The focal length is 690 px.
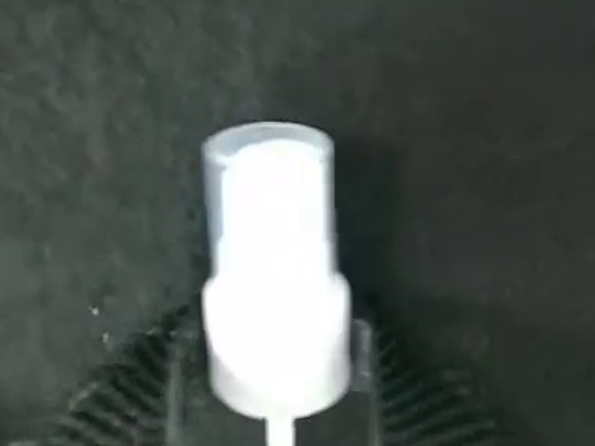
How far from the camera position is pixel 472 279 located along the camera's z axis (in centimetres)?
11.9

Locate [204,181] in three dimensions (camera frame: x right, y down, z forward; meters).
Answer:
(-0.015, -0.007, 0.111)

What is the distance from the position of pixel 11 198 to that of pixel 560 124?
90 millimetres

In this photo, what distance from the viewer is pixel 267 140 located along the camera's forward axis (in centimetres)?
9.9

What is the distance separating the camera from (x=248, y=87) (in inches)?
4.18

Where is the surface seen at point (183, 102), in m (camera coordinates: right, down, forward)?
(-0.018, -0.019, 0.107)

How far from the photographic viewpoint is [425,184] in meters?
0.112

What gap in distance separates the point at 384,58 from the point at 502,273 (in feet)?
0.140

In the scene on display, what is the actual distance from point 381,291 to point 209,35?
5.2 cm

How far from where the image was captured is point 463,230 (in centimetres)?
11.5

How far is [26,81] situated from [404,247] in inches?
2.60

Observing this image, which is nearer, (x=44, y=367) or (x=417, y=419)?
(x=417, y=419)

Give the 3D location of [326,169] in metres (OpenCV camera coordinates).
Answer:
(0.004, -0.008, 0.101)

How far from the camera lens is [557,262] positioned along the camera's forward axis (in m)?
0.117

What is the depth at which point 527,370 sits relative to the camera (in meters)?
0.127

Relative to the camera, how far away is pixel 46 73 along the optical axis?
0.106 meters

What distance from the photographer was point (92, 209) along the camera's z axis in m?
0.116

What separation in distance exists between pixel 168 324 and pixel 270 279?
26mm
